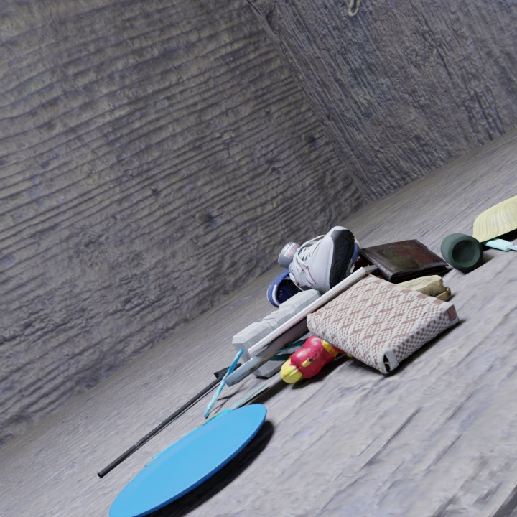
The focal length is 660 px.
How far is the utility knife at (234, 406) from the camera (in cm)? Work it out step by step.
Opposite edges: (144, 465), (273, 381)
Actual size across the view ~ 23.6 cm
Apparent size = sqrt((273 - 144)**2 + (465 - 381)**2) = 154 px
Depth = focal length * actual size / apparent size = 660 * 23.6 / 154 = 101.1 cm
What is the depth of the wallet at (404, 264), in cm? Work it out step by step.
Opposite edges: (360, 251), (447, 269)
Actual size across the view ~ 14.9 cm
Apparent size = sqrt((447 - 360)**2 + (269 - 251)**2) = 89 px
Depth = focal length * actual size / apparent size = 660 * 14.9 / 89 = 110.5 cm
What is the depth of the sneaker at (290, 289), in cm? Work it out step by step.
Opposite edges: (266, 295), (359, 247)
Actual size across the view ~ 21.7 cm
Apparent size = sqrt((359 - 266)**2 + (295 - 247)**2) = 105 px
Depth = focal length * actual size / apparent size = 660 * 21.7 / 105 = 136.4 cm
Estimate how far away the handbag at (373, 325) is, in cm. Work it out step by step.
Opposite edges: (307, 326), (458, 316)
Actual size across the view ~ 19.4 cm
Apparent size = sqrt((458 - 307)**2 + (326 - 316)**2) = 151 px
Depth = focal length * actual size / apparent size = 660 * 19.4 / 151 = 84.8 cm
